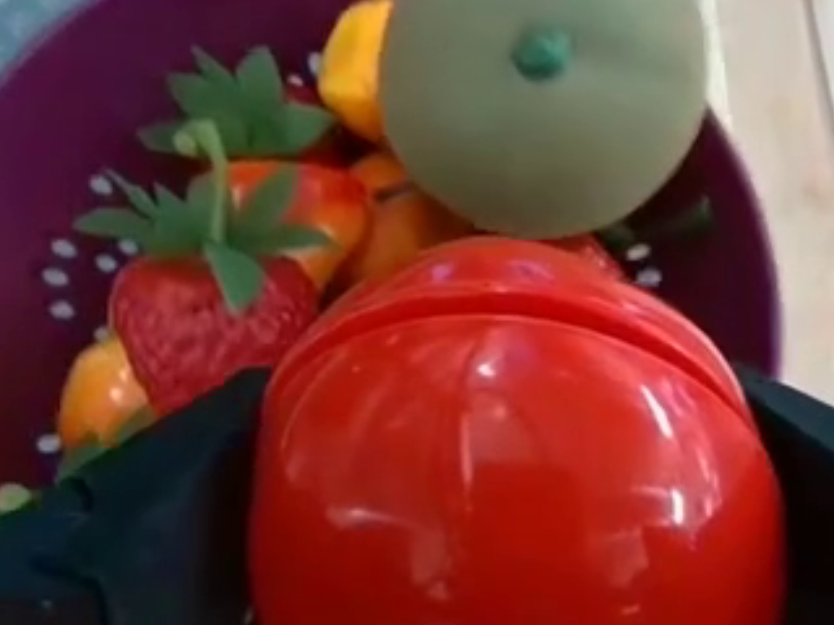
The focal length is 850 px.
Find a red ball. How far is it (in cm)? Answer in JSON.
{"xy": [517, 553], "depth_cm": 7.2}
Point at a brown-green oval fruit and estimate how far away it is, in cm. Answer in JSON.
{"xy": [546, 32], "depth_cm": 11.4}
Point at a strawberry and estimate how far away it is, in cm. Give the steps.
Location: (209, 298)
Endpoints: (110, 303), (285, 216)
Apparent span = √((285 - 110)² + (303 - 216)²) = 195 px
Physical span ≈ 3.1 cm
Depth = focal length · physical span / apparent span = 850 · 3.1 / 195 = 13.5 cm
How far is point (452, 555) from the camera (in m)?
0.072
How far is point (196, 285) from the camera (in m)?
0.129
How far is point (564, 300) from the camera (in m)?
0.082
